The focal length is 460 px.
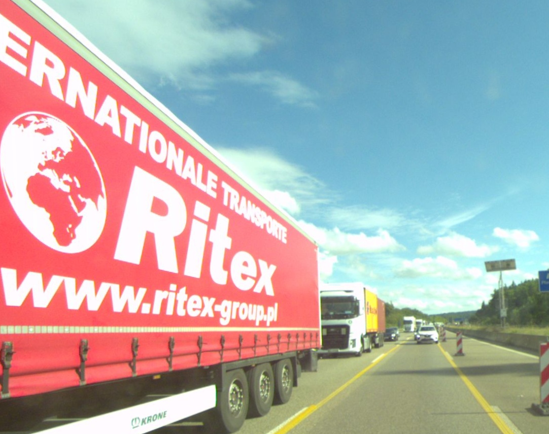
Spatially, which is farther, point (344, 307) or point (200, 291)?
point (344, 307)

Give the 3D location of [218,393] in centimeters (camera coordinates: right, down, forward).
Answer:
(-78, 242, 662)

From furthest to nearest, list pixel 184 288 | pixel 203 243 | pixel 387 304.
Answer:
pixel 387 304, pixel 203 243, pixel 184 288

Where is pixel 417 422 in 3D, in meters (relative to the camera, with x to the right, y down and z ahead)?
(2.26, 3.35, 7.05)

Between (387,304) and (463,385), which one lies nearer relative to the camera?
(463,385)

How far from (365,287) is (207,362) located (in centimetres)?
1982

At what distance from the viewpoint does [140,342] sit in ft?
16.2

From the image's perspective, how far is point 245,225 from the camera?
8.00 meters

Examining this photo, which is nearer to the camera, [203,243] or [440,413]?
[203,243]

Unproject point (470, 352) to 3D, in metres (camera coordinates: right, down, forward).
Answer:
(10.20, 6.91, 22.66)

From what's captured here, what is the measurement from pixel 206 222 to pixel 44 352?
2948 millimetres

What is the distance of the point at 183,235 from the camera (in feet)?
20.0

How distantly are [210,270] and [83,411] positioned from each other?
2.27 metres

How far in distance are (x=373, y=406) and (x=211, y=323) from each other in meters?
4.36

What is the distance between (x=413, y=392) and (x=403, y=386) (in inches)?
47.2

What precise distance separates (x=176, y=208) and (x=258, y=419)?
12.6ft

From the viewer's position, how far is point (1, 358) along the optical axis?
365 centimetres

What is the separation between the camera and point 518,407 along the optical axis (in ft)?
24.3

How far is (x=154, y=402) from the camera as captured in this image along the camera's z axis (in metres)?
6.26

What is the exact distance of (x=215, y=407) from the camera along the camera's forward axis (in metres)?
6.56

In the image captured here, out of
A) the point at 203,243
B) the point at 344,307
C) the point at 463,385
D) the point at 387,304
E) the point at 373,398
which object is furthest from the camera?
the point at 387,304

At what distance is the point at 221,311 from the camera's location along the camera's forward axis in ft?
22.4

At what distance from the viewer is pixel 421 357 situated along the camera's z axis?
2116 cm
